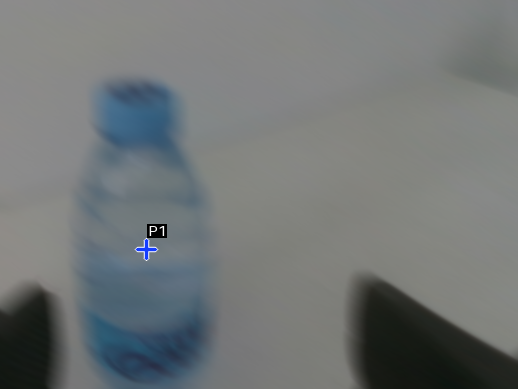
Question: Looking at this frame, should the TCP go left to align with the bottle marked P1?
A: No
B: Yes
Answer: B

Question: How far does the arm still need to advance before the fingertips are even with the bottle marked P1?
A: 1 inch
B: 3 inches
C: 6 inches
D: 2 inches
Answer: B

